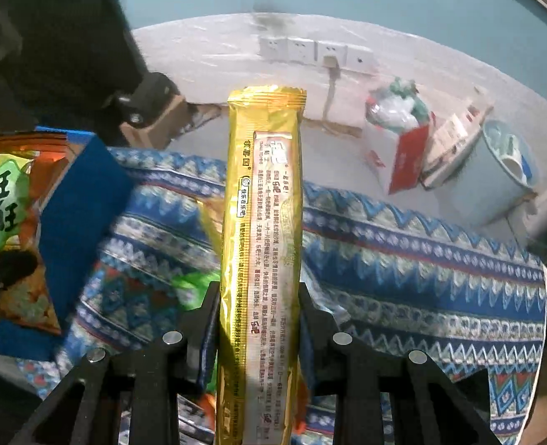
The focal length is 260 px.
How far back is the spot at (213,65) relative to the spot at (260,270), as seen by the camera? Measure in mm. Leave out the unit.
Answer:
653
Check whether the distance from the camera to the spot at (283,274) exceeds 190 mm. True or false?
Answer:
false
Is the spot at (232,381) nearer to the camera than the spot at (106,68), or the other way round?
Answer:
spot at (232,381)
What's the depth of the spot at (236,63) in this frame? Measure in mm. Leave out the unit.
Answer:
723
Estimate depth: the spot at (239,138). Measure in mm. Leave out the unit.
Answer:
110
